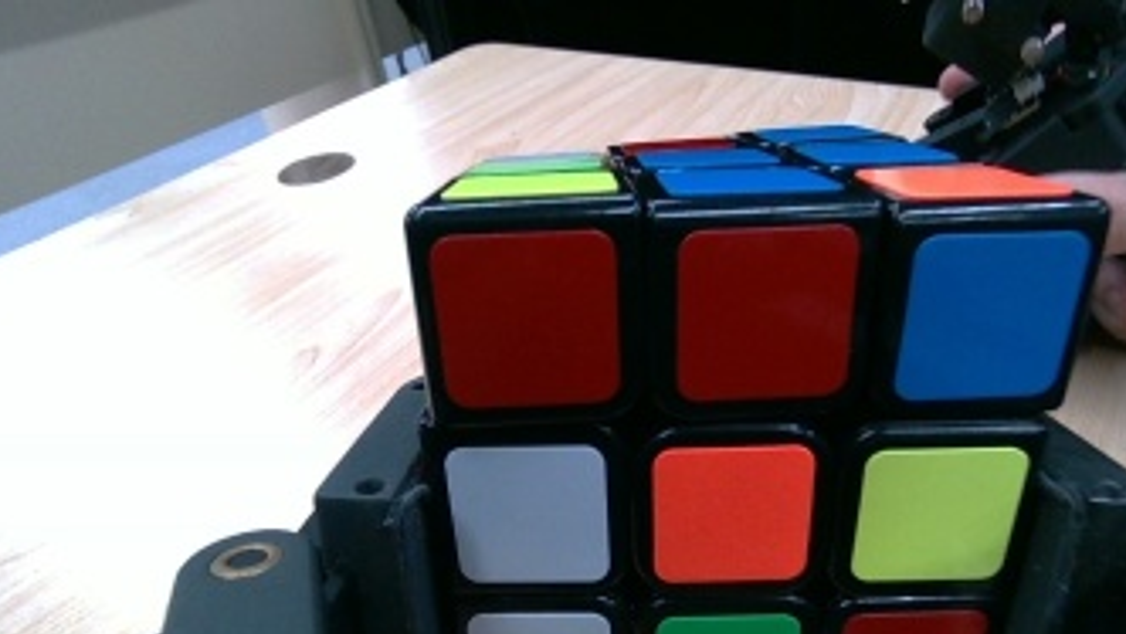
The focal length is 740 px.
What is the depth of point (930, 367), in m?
0.072
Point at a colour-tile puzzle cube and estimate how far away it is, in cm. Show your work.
Position in the image: (751, 320)
Endpoints: (427, 434), (1040, 419)
Size in pixels = sqrt((1040 - 427)**2 + (434 - 419)**2) = 613 px
Physical size ~ 6.3 cm
Depth = focal length * physical size / size in pixels = 740 * 6.3 / 613 = 7.6 cm
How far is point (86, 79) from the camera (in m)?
1.332
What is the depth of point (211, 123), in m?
1.540
